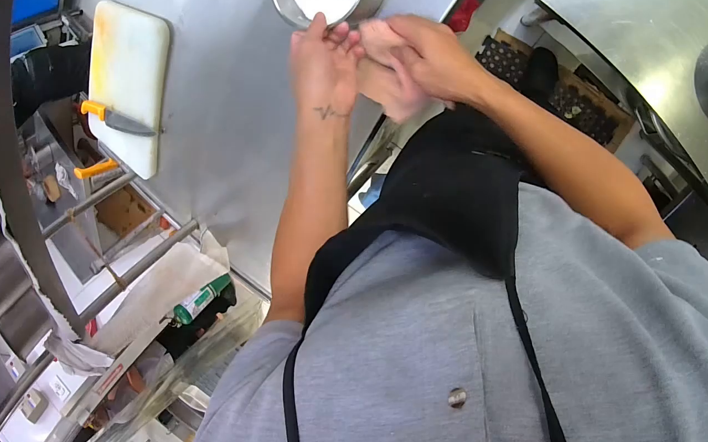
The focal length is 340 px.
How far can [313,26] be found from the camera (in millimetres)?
322

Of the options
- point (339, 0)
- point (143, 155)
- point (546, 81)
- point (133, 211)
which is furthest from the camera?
point (133, 211)

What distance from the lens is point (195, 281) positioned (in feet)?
2.050

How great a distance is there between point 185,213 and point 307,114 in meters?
0.581

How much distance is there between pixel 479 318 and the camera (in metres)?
0.184

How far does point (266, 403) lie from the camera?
0.676 ft

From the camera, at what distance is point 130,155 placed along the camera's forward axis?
0.706 m

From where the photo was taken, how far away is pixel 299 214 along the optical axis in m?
0.351

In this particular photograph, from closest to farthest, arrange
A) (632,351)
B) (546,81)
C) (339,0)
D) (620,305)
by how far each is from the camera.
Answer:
(632,351) → (620,305) → (339,0) → (546,81)

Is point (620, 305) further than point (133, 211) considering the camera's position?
No

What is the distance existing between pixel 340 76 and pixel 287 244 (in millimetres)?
184

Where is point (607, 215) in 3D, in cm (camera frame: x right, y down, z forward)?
(24.2, -0.6, 26.0)

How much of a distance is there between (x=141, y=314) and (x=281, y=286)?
1.224 ft

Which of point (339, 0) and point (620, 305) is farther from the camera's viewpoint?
point (339, 0)

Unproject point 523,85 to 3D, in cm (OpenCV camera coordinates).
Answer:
(59.2, -49.3, 103.6)

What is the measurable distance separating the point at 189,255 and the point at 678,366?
74.2 cm

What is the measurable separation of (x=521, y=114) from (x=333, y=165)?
0.647 feet

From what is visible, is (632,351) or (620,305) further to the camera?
(620,305)

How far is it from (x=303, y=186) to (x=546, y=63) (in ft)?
3.569

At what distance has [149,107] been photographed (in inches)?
24.27

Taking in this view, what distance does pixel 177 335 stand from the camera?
193.1 centimetres

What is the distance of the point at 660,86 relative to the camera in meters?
0.339

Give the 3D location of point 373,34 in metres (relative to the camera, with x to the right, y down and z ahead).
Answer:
(0.016, -0.198, 0.323)
